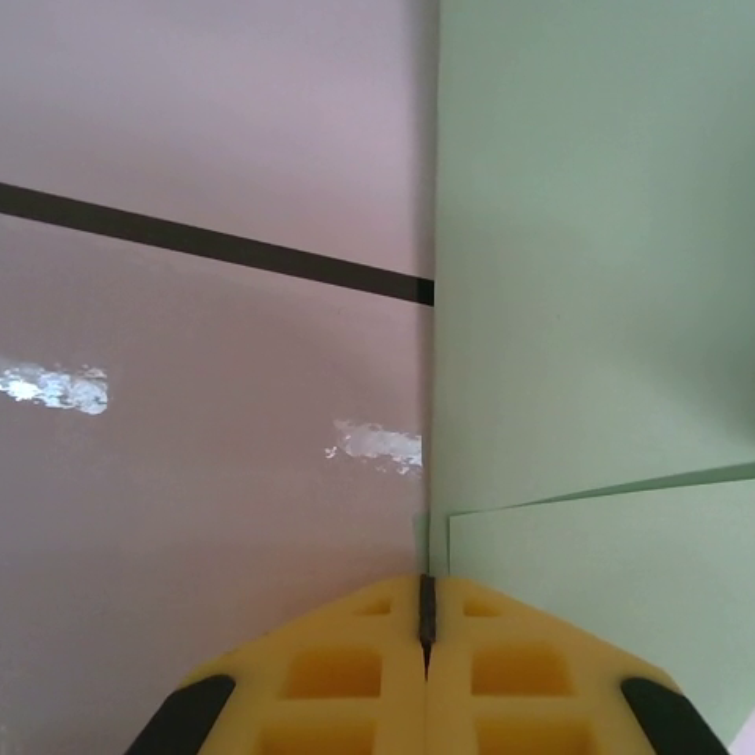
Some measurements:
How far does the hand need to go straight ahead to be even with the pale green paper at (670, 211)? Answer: 1.6 in.
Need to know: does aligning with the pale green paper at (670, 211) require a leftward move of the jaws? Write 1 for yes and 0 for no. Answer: 0
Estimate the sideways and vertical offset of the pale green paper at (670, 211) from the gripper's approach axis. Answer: 1.6 in to the right; 2.0 in up.
